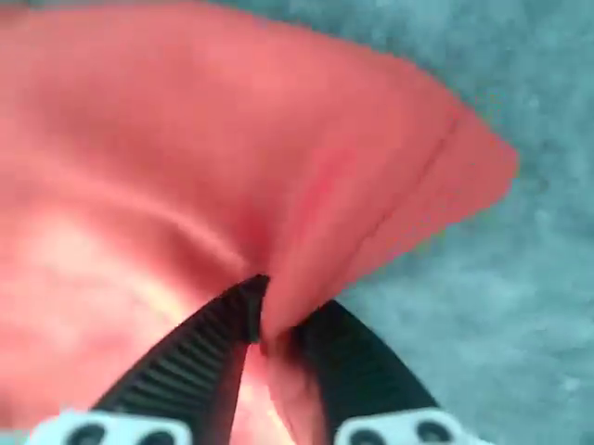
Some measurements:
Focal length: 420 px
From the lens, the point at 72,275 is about 0.123 meters away.
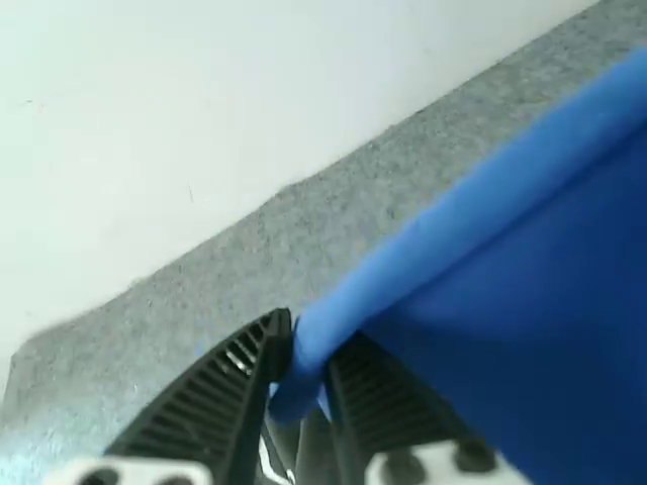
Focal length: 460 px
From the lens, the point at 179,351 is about 0.386 meters away.
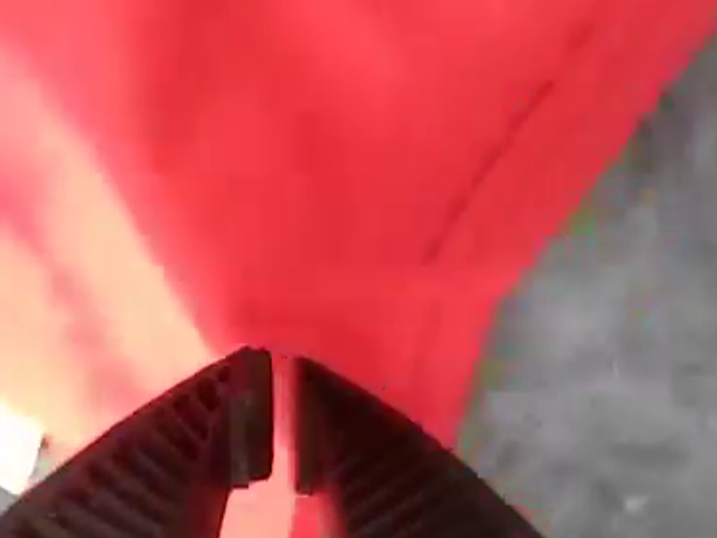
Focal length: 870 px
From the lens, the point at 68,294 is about 0.159 meters away.
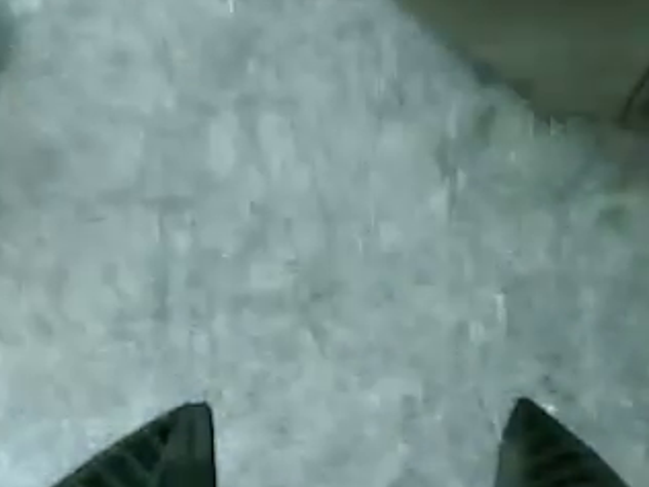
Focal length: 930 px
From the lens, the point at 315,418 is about 0.247 meters away.
